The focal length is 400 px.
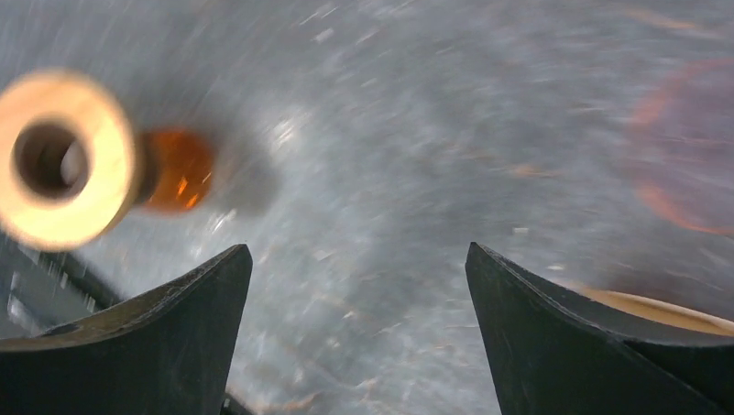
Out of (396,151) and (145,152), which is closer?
(145,152)

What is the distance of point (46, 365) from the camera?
0.176 ft

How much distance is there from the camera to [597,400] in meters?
0.069

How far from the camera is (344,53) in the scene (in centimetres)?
38.5

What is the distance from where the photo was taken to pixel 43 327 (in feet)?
1.438

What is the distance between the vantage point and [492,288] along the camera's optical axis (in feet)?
0.403

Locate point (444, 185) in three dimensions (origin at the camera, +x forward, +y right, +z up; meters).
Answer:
(0.381, 0.075, 0.021)

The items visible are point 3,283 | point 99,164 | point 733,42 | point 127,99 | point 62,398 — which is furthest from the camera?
point 3,283

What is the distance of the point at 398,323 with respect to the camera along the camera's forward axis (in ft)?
1.293

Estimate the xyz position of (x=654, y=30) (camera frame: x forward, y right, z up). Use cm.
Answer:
(35.2, 25.7, 15.8)

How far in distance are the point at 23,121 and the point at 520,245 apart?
41.3 centimetres

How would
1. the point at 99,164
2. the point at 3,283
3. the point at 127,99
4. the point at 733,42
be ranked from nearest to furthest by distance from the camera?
the point at 99,164 → the point at 733,42 → the point at 127,99 → the point at 3,283

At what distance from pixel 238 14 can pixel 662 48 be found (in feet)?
1.309

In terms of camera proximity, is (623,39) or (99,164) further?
(623,39)

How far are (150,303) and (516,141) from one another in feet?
1.145

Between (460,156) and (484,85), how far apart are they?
6.9 centimetres

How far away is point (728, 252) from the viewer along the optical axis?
0.355 meters

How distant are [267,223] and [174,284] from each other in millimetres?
304

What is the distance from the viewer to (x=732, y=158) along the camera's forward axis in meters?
0.350

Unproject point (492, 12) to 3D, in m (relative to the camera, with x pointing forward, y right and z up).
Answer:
(0.367, 0.117, 0.182)

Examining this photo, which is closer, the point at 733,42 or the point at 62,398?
the point at 62,398

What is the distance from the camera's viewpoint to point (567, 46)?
361 millimetres

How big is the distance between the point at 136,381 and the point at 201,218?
363 millimetres
